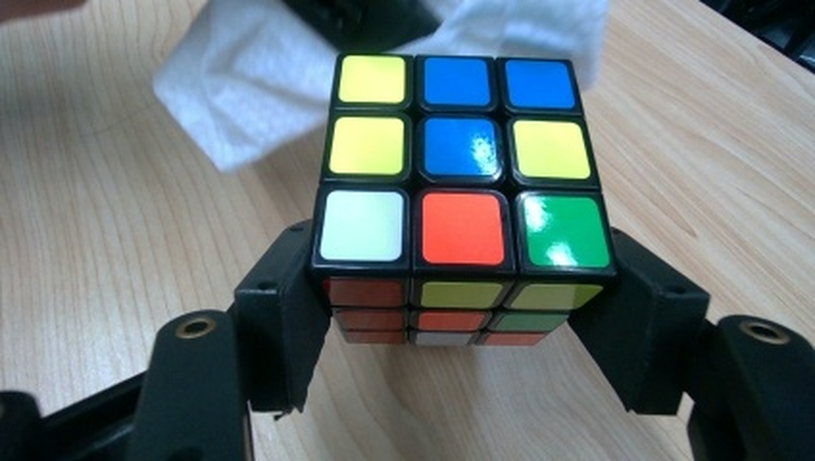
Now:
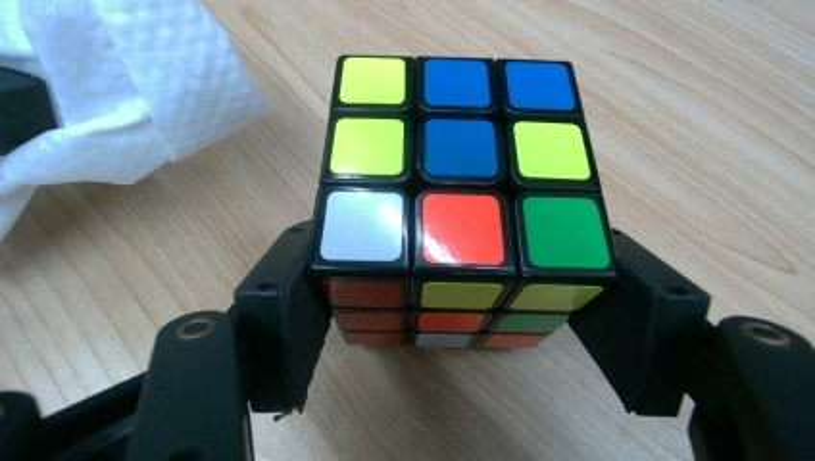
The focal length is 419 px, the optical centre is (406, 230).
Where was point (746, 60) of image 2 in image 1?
out of view
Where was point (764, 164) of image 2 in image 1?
out of view
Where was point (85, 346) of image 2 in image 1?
hidden
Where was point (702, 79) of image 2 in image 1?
out of view
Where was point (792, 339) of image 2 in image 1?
on the gripper
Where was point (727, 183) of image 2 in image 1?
out of view
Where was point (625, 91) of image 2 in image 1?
[756, 230]
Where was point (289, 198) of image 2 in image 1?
hidden
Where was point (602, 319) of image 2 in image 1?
on the gripper
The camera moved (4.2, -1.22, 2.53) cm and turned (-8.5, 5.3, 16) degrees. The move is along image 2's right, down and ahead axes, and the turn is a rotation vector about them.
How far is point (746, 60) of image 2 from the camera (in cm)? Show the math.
Same point in image 1: out of view, so can't triangulate
Depth ≈ 19.2 cm
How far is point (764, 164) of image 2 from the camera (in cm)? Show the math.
Same point in image 1: out of view, so can't triangulate
Depth ≈ 16.6 cm
